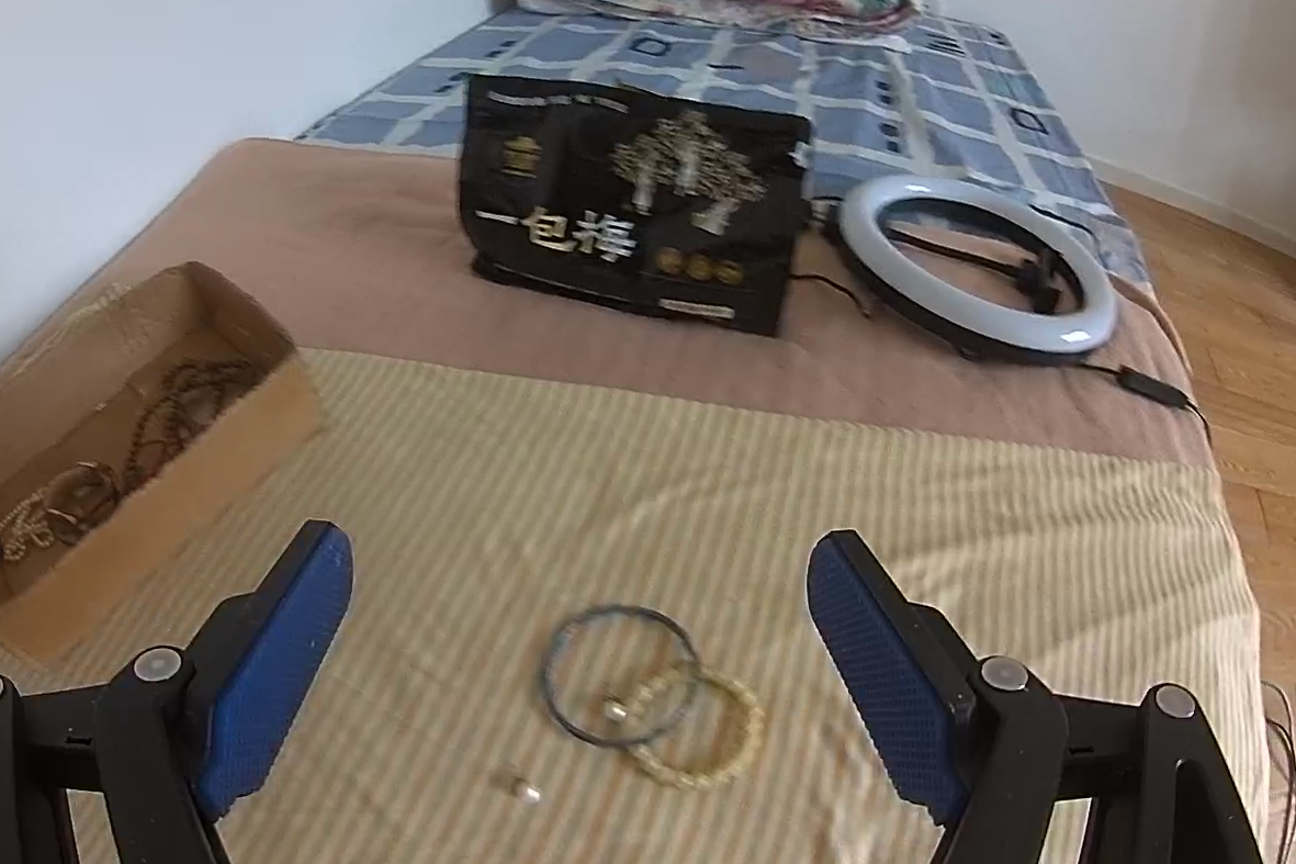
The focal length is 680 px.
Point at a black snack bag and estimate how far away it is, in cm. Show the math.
Location: (624, 198)
Edge pixels: (613, 305), (647, 92)
Apparent size = sqrt((647 - 613)^2 + (305 - 92)^2) = 216 px
Actual size: about 14.5 cm
Depth = focal length * actual size / apparent size = 680 * 14.5 / 216 = 45.6 cm
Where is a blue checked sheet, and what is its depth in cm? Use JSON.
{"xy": [936, 99], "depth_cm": 81.9}
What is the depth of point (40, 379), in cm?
36.1
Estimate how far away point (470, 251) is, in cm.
53.2
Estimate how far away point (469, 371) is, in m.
0.425
